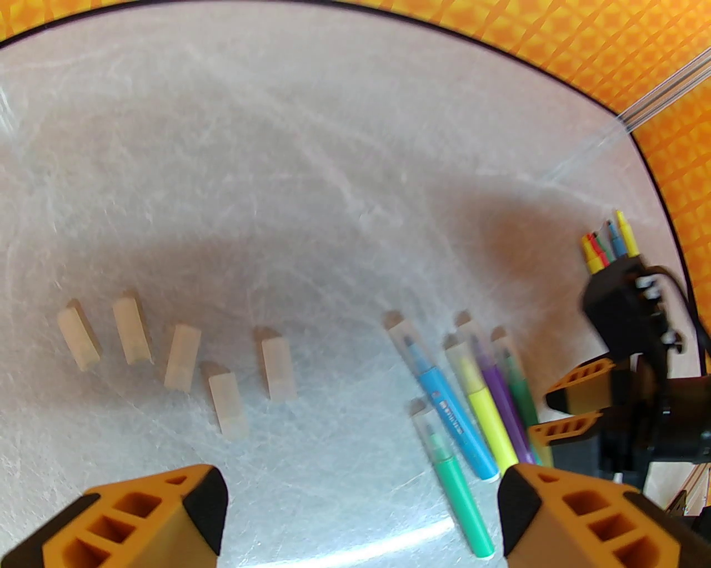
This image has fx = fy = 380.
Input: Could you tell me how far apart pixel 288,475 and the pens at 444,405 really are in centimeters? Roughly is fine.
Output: 11cm.
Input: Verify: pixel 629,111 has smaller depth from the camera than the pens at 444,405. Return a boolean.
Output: False
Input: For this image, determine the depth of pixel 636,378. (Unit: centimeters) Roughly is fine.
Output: 18cm.
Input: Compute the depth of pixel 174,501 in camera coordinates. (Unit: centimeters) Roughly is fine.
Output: 7cm.
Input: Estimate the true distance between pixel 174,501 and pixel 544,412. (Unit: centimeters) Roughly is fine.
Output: 29cm.
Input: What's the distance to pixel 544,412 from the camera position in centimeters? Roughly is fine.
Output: 27cm.
